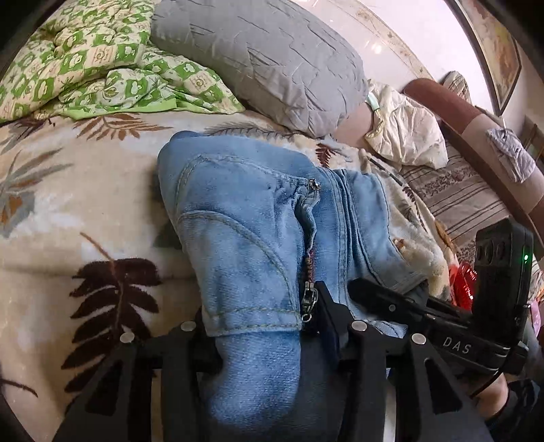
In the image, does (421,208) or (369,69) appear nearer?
(421,208)

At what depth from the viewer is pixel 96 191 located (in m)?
0.12

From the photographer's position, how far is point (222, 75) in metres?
0.30

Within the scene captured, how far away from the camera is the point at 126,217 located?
12.9 centimetres

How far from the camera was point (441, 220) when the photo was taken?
48.2 cm

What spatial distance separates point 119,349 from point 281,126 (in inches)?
16.47

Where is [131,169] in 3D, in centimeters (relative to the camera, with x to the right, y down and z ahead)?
(-13.2, -6.0, 15.8)

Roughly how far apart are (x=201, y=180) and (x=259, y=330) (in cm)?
7.8

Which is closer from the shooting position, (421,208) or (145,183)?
(145,183)

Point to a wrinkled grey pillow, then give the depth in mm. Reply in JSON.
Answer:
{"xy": [265, 57], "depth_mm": 277}

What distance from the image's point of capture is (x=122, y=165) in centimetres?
15.7

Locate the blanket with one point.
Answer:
(78, 211)

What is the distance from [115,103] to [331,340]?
0.35 meters

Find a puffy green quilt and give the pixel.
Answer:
(84, 64)

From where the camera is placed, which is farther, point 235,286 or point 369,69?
point 369,69

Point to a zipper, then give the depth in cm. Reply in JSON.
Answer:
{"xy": [307, 272], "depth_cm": 10.9}

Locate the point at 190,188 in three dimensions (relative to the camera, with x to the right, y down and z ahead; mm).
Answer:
(-41, -23, 101)

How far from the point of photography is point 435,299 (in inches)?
5.84

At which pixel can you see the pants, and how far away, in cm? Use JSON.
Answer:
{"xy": [251, 217], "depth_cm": 9.4}

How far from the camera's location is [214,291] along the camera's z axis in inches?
3.01

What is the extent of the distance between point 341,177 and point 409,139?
643mm

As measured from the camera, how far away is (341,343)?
2.70 inches
